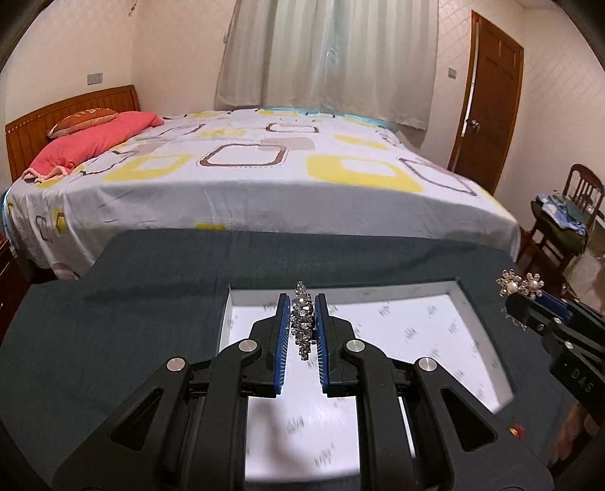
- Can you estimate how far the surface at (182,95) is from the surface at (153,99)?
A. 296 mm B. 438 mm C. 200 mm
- A.
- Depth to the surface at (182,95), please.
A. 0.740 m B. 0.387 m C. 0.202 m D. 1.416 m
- D.
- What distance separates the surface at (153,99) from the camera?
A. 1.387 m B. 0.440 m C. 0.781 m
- A.
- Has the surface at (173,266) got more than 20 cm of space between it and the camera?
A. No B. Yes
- B.
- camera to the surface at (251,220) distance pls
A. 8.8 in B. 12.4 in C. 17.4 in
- C.
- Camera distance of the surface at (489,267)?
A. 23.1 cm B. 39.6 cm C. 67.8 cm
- B.
